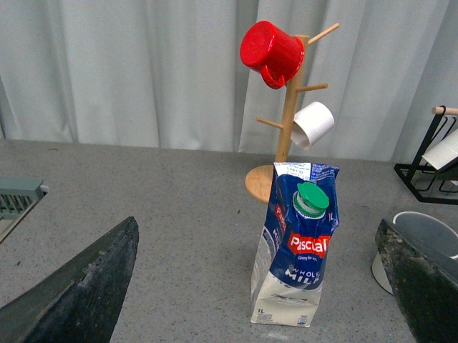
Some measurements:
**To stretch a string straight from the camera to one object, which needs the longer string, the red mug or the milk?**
the red mug

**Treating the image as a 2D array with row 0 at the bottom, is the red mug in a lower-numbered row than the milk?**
no

